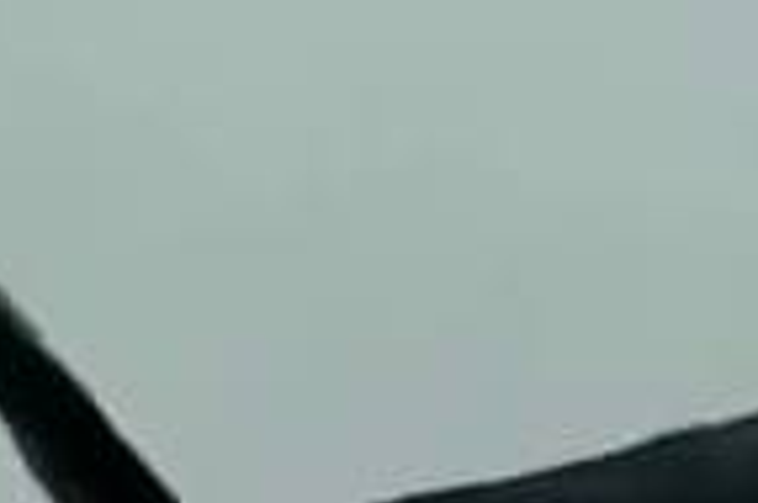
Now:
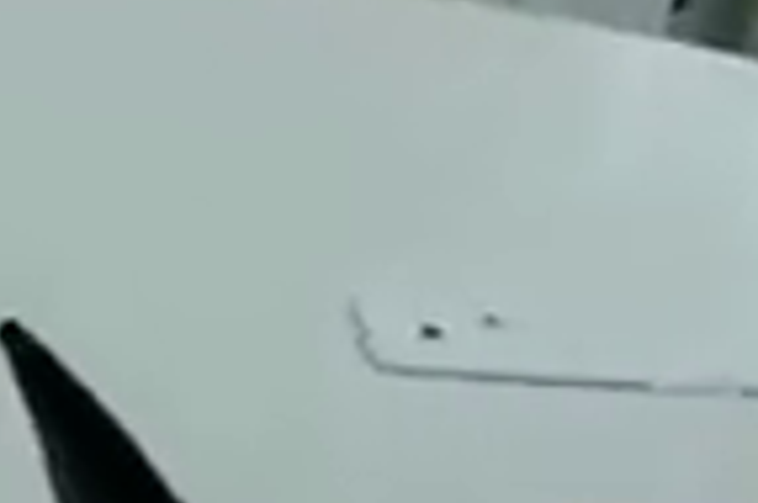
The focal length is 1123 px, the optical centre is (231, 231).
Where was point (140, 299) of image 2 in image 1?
[725, 62]
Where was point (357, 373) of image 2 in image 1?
out of view
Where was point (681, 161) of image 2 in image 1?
out of view
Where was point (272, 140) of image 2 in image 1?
out of view
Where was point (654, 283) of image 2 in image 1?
out of view
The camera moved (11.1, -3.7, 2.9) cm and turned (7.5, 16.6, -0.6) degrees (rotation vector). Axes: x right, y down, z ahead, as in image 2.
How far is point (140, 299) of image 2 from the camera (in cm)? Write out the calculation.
In image 1: (725, 62)
Lens distortion: too large to triangulate
Depth by eye ≈ 45.3 cm
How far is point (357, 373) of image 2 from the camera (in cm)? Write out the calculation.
In image 1: out of view, so can't triangulate
Depth by eye ≈ 43.6 cm
